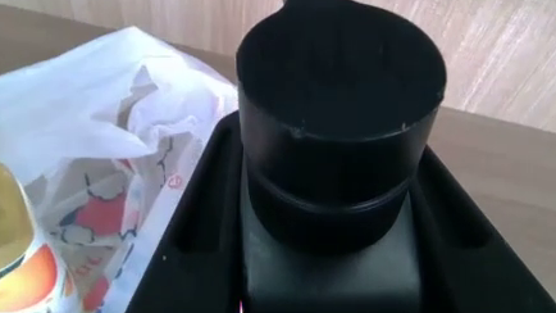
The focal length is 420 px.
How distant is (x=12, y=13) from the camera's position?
452 mm

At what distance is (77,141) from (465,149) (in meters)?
0.375

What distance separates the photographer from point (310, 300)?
0.249 feet

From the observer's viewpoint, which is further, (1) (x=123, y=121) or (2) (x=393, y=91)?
(1) (x=123, y=121)

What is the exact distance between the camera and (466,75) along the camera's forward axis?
41.4 centimetres

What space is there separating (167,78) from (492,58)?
30.7cm

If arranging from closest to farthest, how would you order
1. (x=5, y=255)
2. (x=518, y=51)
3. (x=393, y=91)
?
(x=393, y=91)
(x=5, y=255)
(x=518, y=51)

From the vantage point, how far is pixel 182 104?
0.918 feet

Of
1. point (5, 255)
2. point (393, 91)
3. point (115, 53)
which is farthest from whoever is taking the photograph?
point (115, 53)

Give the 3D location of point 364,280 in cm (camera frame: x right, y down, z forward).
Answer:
(1.6, 2.3, 7.7)

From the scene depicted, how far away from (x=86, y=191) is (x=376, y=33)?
31.4 centimetres

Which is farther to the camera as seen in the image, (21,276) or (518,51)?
(518,51)

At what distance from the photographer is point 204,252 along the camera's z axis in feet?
0.274

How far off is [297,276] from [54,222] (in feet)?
0.964

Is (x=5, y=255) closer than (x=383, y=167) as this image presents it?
No

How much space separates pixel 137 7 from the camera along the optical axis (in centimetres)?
42.0

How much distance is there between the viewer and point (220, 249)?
0.081 meters

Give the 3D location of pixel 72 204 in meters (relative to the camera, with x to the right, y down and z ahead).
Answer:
(-0.161, 0.038, 0.324)

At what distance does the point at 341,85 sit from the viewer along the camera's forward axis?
0.201 feet

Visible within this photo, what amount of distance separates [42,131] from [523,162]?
45.5cm

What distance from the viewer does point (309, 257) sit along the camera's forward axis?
3.07 inches

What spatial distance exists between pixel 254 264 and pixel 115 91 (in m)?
0.224

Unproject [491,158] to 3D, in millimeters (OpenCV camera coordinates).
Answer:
(228, 2, 445)
